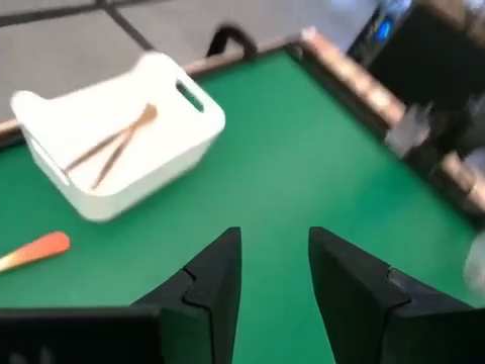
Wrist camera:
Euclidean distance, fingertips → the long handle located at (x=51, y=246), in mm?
305 millimeters
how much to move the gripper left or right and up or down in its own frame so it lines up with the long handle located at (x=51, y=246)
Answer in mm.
208 millimeters to the left / 115 millimeters down
